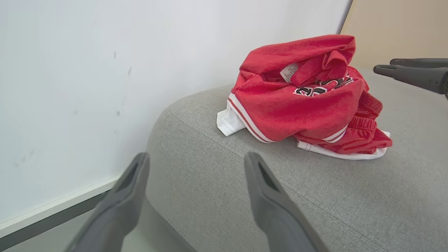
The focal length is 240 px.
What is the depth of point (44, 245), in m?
0.494
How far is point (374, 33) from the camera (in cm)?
112.7
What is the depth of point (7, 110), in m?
0.369
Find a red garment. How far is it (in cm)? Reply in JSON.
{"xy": [311, 103], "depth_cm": 30.5}
